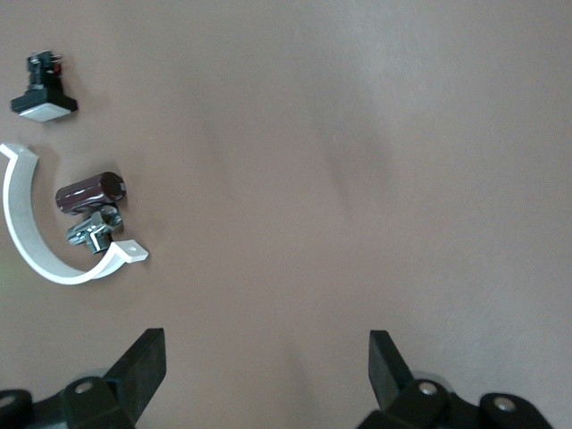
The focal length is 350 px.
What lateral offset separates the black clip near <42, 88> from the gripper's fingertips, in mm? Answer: 225 mm to the left
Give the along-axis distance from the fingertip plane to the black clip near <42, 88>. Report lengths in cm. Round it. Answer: 18 cm
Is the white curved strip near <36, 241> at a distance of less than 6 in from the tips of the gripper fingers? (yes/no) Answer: No
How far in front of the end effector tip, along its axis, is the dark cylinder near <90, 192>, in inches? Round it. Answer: 6 in
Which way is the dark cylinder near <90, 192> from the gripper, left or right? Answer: Left
